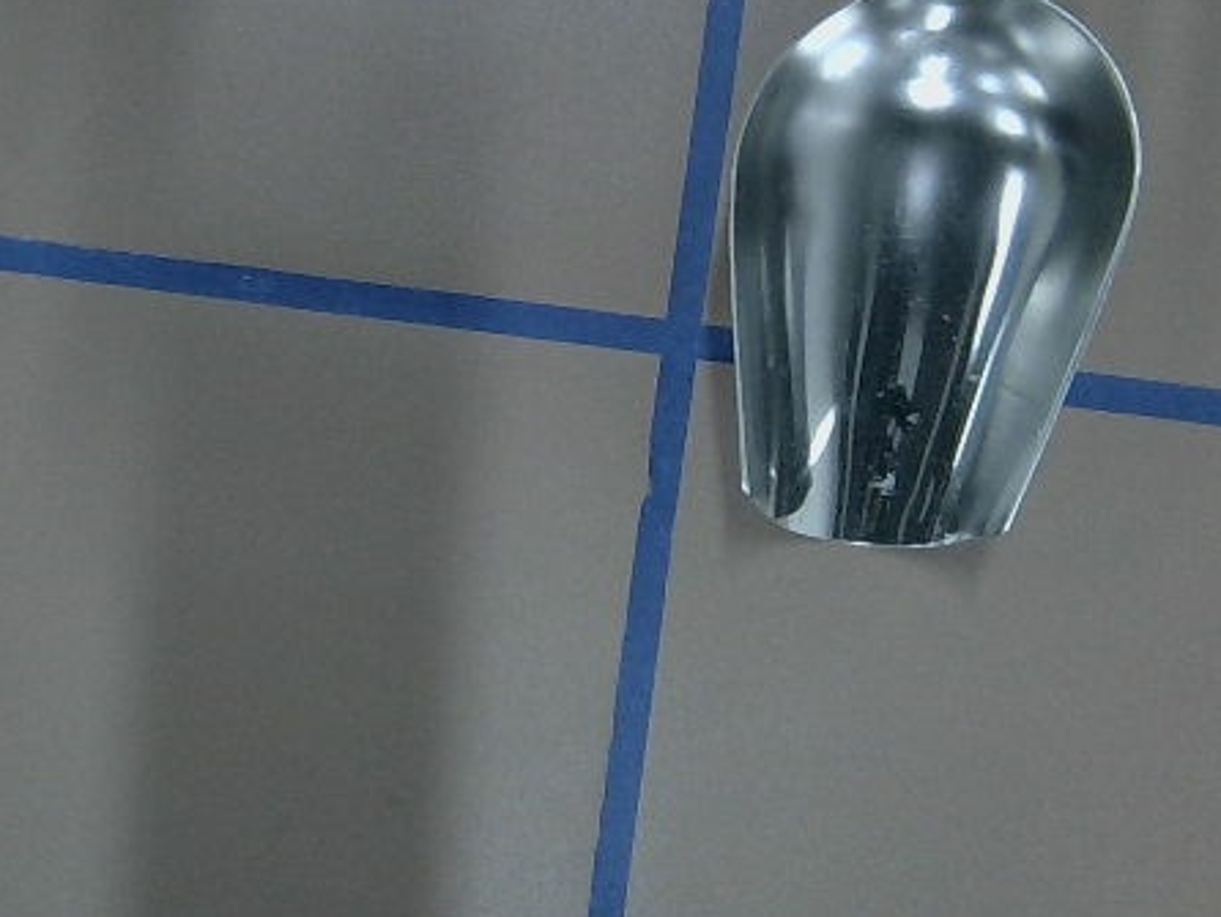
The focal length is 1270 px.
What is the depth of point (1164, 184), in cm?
34.8
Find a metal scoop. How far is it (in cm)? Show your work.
Position in the image: (934, 171)
Endpoints: (778, 61), (1138, 174)
Size in pixels = sqrt((1138 - 778)^2 + (174 - 61)^2) = 377 px
Real size: about 9.1 cm
Depth = focal length * real size / size in pixels = 1270 * 9.1 / 377 = 30.7 cm
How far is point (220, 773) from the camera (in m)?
0.359
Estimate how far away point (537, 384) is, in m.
0.356
